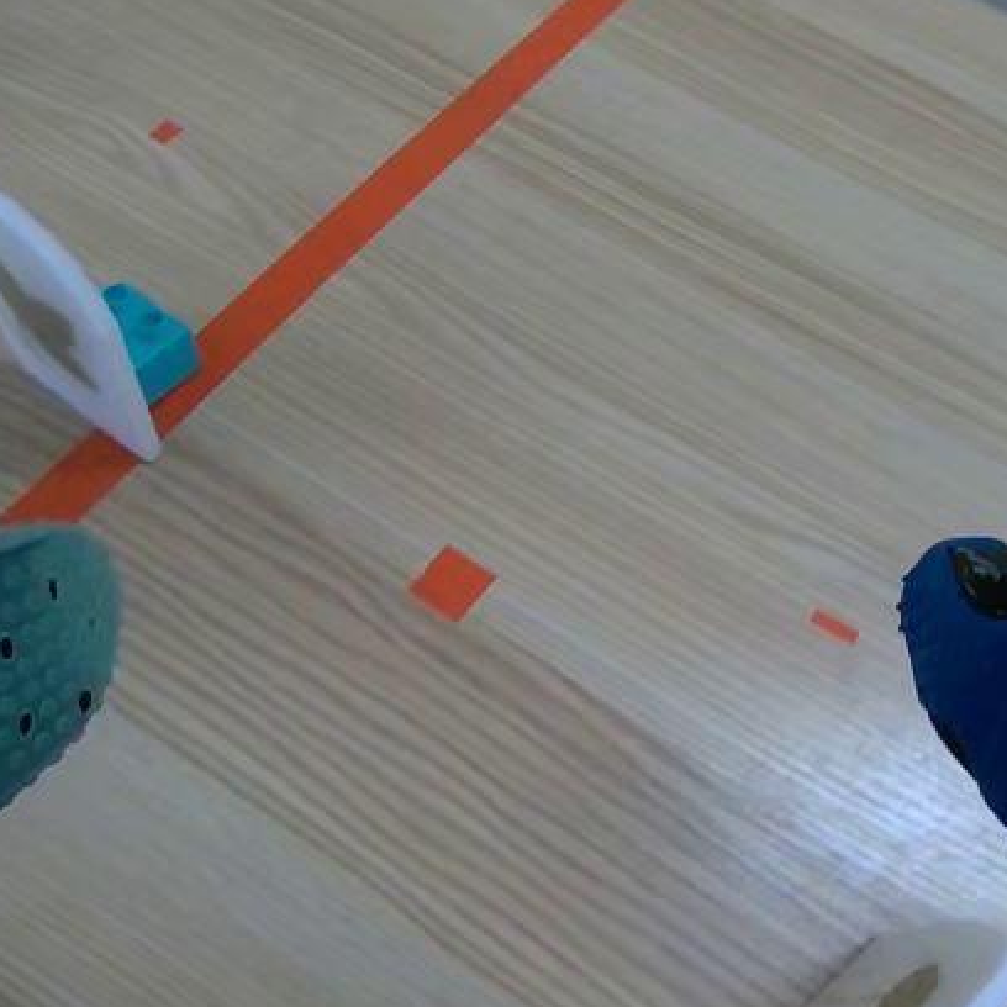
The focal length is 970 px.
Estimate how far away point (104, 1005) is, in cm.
24.0
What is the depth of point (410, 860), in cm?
26.4
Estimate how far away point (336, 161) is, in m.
0.369
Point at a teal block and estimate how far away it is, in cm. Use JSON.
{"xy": [164, 356], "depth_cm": 30.4}
